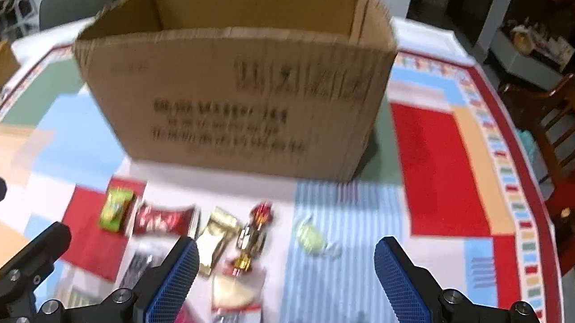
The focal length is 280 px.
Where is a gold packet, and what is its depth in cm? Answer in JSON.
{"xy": [224, 227], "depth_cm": 21.9}
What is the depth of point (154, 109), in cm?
19.1
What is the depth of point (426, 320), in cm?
6.4
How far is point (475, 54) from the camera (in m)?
1.943
